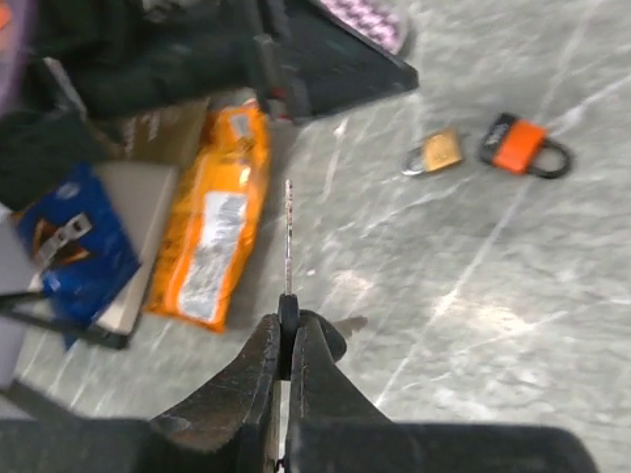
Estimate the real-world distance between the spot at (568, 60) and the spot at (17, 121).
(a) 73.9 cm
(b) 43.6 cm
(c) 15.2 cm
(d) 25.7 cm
b
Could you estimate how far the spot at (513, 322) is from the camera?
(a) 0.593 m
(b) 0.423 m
b
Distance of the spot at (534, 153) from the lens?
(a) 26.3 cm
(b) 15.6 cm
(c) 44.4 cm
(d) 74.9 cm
c
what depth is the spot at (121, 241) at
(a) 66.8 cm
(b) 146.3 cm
a
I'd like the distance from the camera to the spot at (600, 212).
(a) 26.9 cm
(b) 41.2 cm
b
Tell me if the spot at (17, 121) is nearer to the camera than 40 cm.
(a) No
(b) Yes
b
